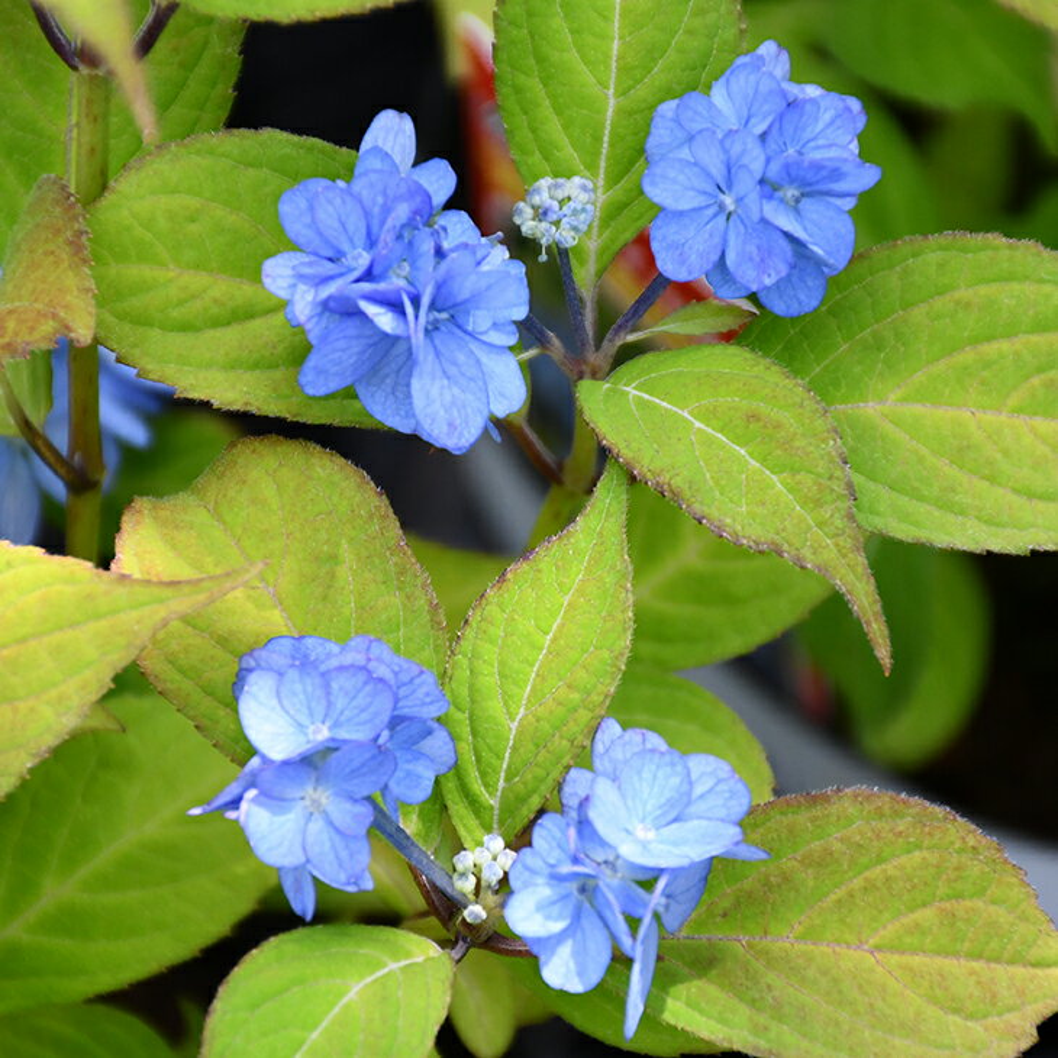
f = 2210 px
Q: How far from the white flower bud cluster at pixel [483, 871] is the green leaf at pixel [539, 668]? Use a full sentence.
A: The 3D distance between the green leaf at pixel [539, 668] and the white flower bud cluster at pixel [483, 871] comes to 3.5 cm.
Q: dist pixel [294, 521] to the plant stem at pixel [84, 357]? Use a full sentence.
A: The distance of pixel [294, 521] from the plant stem at pixel [84, 357] is about 6.1 cm.
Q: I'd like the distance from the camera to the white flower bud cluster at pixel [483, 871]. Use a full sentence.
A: The distance from the camera to the white flower bud cluster at pixel [483, 871] is 37.0 cm.
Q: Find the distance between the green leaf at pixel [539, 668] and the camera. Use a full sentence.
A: Seen from the camera, the green leaf at pixel [539, 668] lies at a depth of 37.5 cm.
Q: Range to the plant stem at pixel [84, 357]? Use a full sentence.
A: The camera sees the plant stem at pixel [84, 357] at a depth of 41.3 cm.
